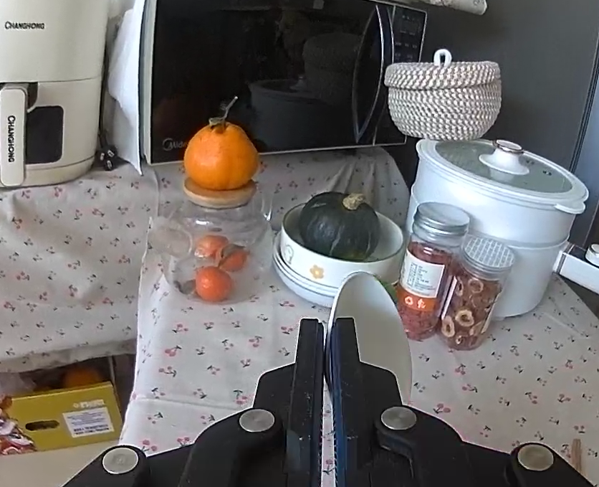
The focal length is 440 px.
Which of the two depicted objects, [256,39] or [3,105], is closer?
[3,105]

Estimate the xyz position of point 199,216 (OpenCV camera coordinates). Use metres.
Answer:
(-0.111, -0.029, 0.479)

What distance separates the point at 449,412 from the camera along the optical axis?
391mm

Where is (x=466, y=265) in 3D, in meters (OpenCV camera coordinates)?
(0.172, 0.024, 0.434)

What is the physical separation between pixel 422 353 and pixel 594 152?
0.480 meters

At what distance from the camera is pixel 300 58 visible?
58.5 cm

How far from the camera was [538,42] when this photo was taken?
2.148 feet

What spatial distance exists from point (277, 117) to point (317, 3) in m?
0.175

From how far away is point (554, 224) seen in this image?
0.446m

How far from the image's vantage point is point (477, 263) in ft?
1.390

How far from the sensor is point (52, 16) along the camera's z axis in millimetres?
429

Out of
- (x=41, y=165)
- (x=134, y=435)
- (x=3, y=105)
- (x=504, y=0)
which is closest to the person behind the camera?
(x=134, y=435)

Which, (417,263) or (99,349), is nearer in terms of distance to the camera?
(417,263)

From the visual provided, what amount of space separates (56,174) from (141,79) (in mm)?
175

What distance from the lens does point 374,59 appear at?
646mm

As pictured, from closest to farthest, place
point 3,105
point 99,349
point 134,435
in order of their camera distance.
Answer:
point 134,435, point 3,105, point 99,349

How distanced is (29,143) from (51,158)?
0.038 metres

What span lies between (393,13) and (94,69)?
458 millimetres

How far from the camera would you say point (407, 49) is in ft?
2.153

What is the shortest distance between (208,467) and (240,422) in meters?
0.013

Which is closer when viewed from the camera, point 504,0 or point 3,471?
point 3,471

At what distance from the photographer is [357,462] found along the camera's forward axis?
0.238ft

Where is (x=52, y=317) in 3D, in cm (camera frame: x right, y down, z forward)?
(-35.8, 11.0, 56.0)
